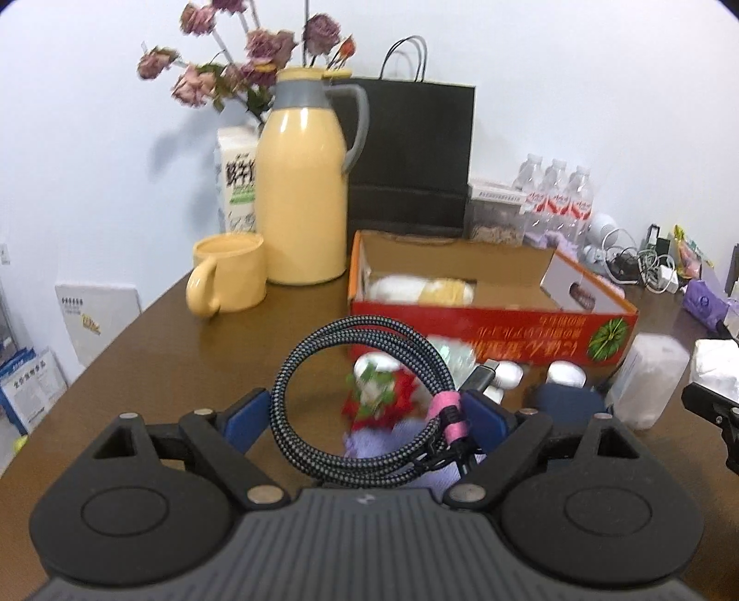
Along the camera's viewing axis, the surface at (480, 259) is 50.8 centimeters out.
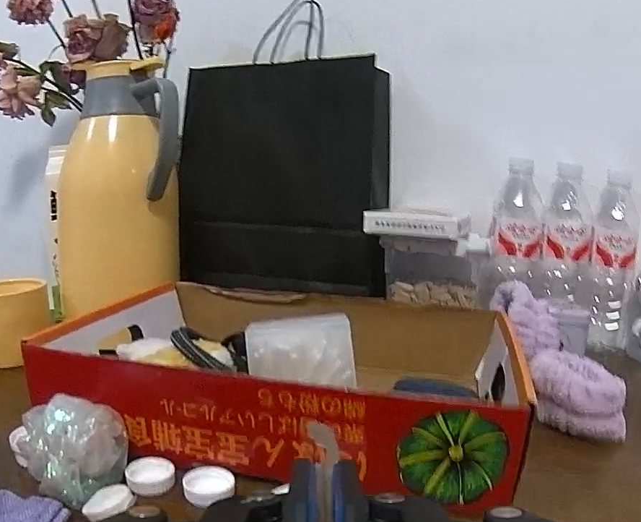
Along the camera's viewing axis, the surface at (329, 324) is 31.8 centimeters out.
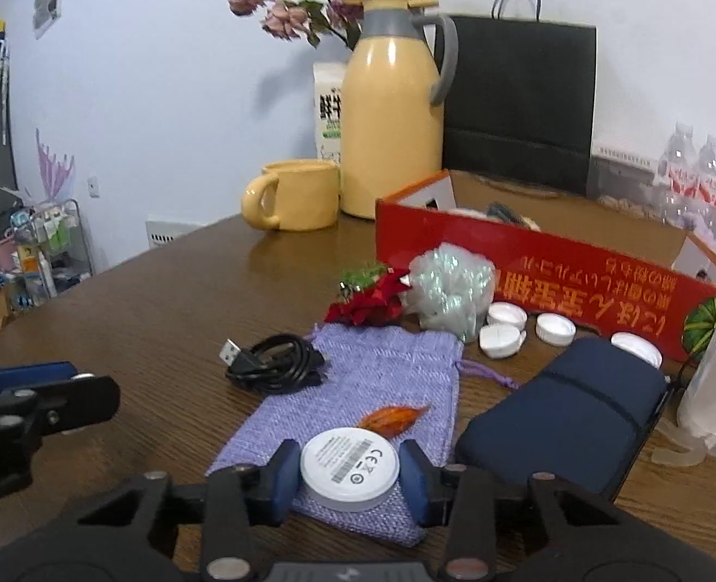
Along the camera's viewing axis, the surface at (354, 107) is 48.8 centimeters out.
